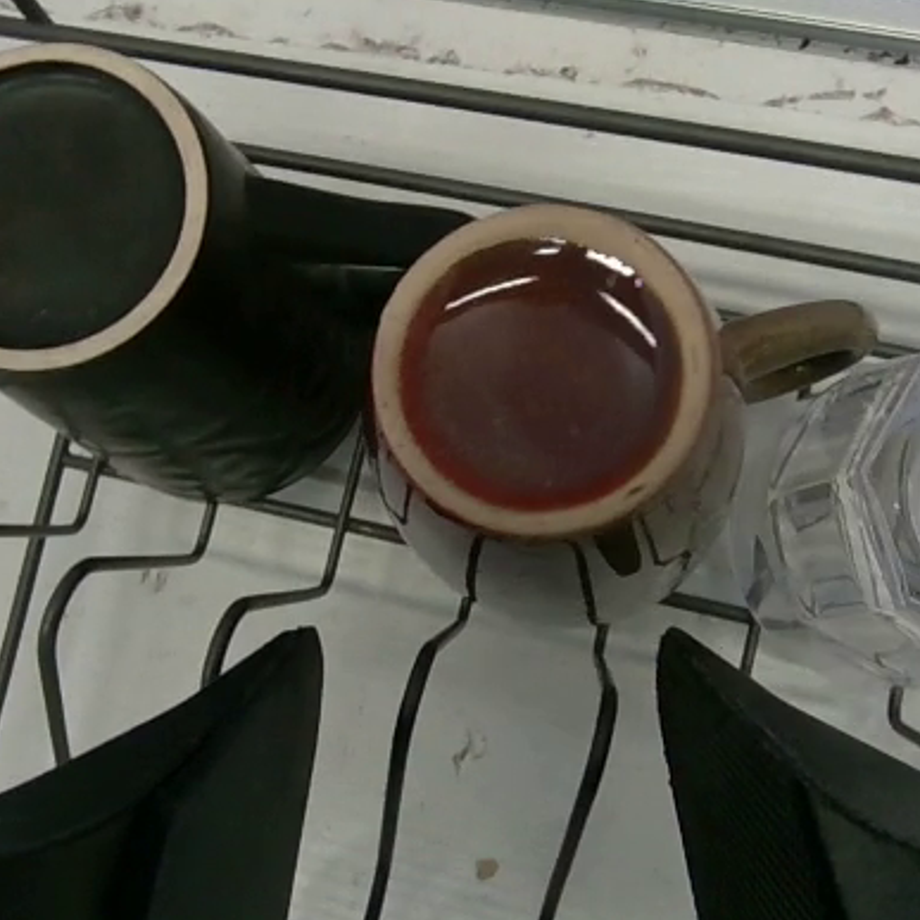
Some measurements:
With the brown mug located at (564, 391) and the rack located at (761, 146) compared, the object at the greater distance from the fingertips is the rack.
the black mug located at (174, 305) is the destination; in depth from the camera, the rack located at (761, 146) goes closer
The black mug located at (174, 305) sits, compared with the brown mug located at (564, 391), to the left in the photo.
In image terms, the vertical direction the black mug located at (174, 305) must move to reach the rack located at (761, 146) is up.
